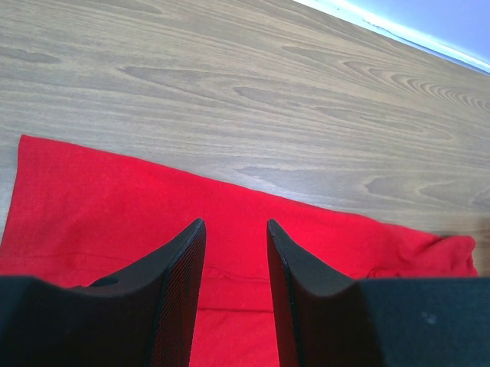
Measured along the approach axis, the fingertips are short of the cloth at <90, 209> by 77 millimeters.
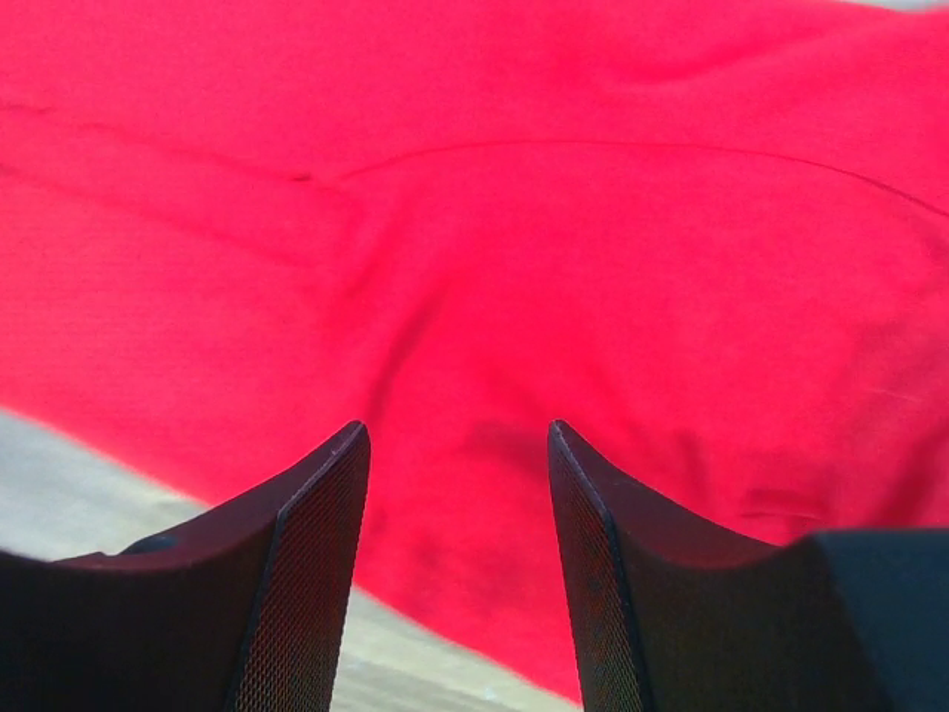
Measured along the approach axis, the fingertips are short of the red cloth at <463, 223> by 93 millimeters.
